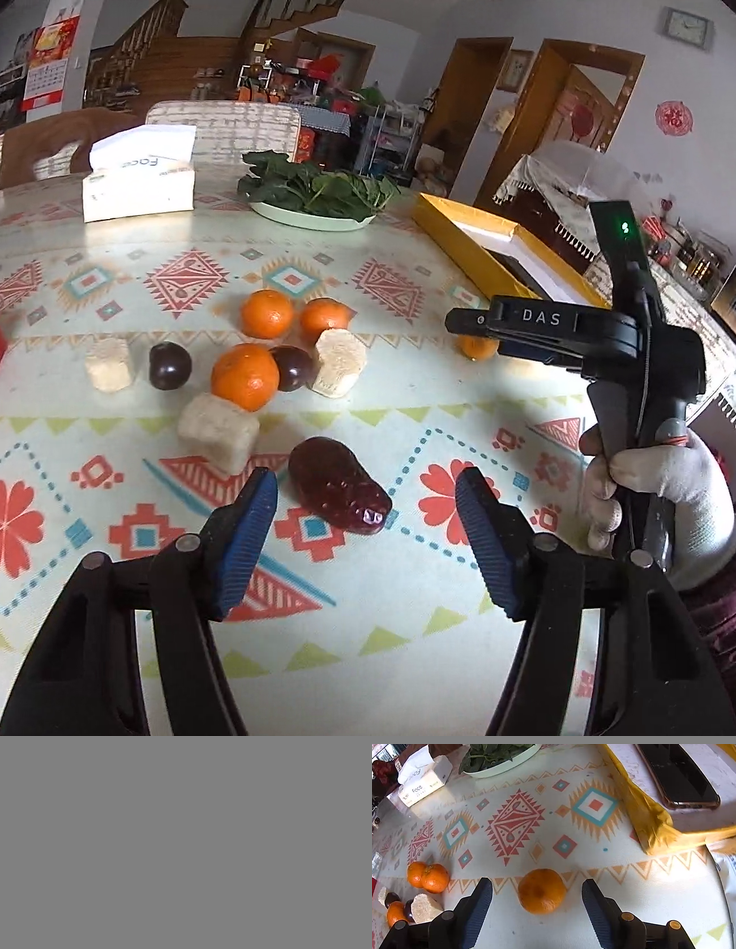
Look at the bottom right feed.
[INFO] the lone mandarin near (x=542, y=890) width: 3.1 centimetres.
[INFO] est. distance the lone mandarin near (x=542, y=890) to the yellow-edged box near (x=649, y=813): 8.9 centimetres.
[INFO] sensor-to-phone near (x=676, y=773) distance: 13.9 centimetres.
